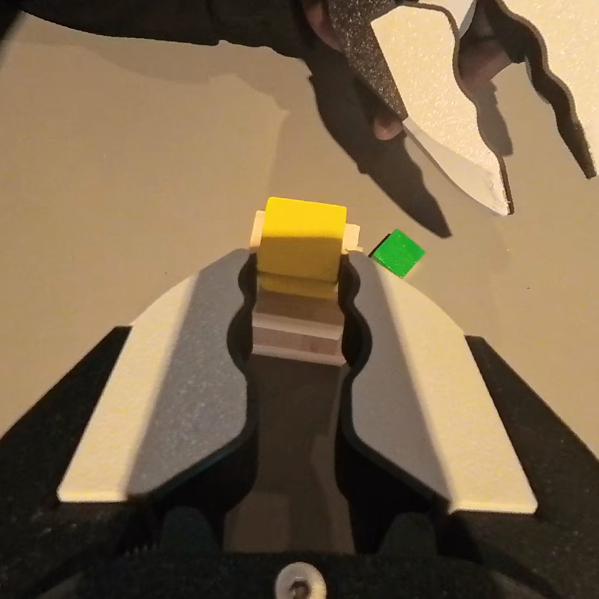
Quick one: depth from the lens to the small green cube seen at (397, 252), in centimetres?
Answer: 23.0 centimetres
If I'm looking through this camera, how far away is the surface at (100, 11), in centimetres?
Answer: 27.3 centimetres
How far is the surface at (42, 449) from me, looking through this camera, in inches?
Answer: 2.7 inches
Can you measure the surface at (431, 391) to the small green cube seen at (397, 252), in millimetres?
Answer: 160 millimetres
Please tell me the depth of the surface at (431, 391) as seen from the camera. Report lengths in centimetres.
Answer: 7.9 centimetres
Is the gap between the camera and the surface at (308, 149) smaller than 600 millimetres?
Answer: Yes
